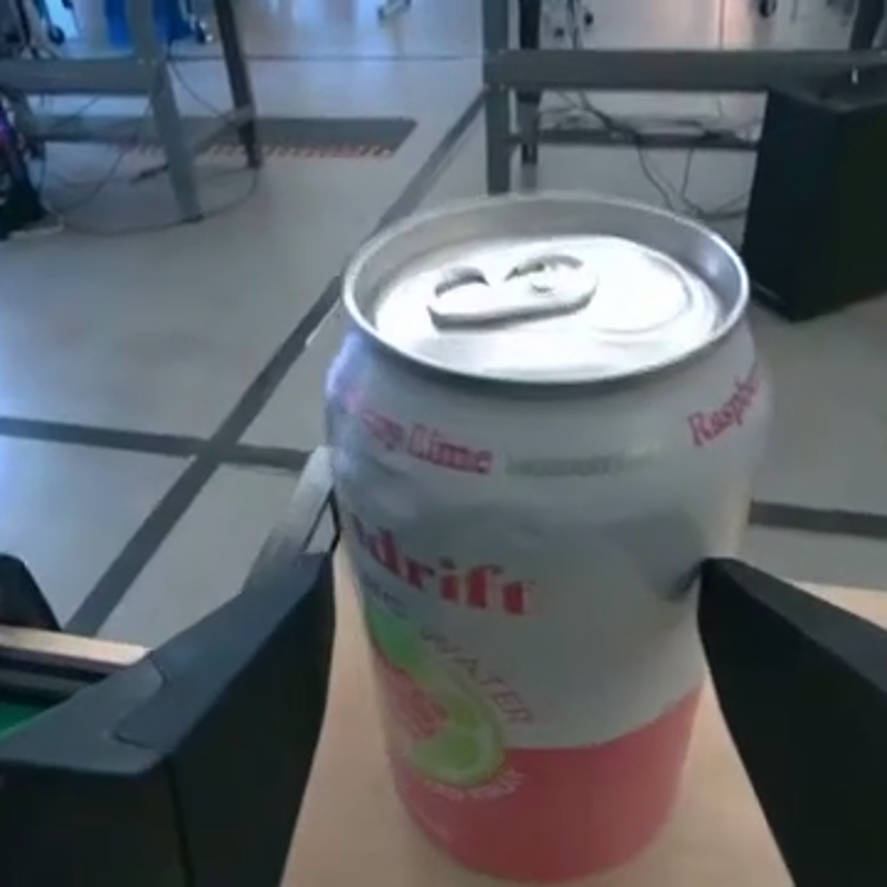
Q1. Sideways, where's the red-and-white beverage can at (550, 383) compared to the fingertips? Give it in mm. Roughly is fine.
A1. right by 3

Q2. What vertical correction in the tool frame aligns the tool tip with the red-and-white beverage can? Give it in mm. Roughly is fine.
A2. up by 30

